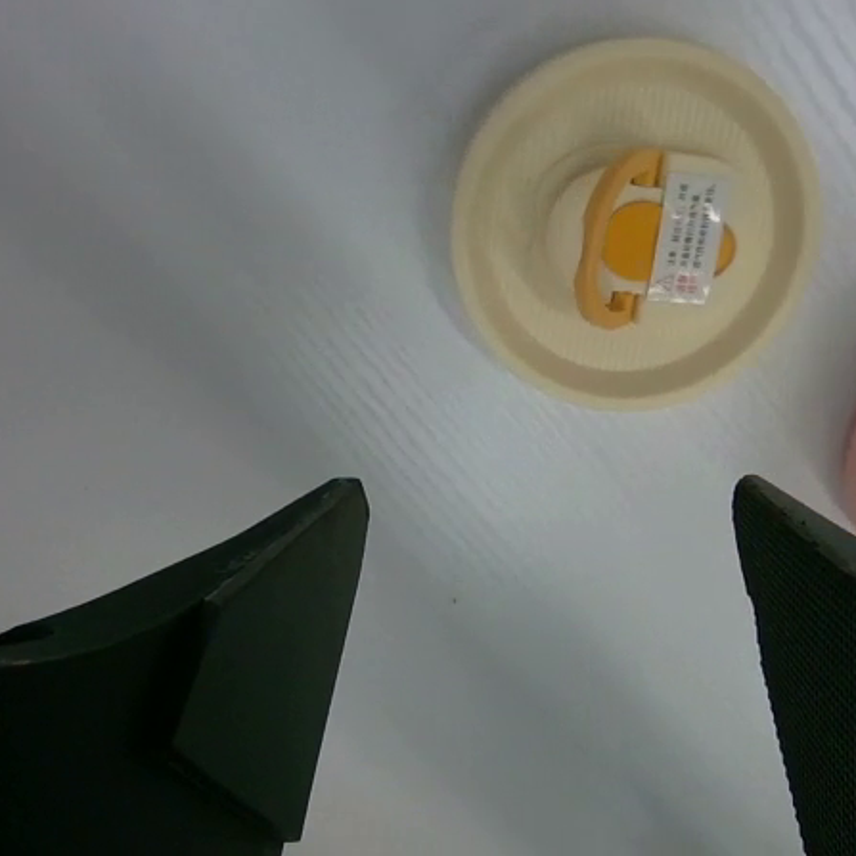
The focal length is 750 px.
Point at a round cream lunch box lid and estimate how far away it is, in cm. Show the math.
Pixel: (611, 100)
Edge pixels: (635, 41), (635, 406)
Apparent size = 406 - 41 = 365 px
Physical size ≈ 11.3 cm
Depth = focal length · physical size / apparent size = 750 · 11.3 / 365 = 23.2 cm
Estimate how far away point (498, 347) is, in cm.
24.5
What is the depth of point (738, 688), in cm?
33.3
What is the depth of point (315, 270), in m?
0.245
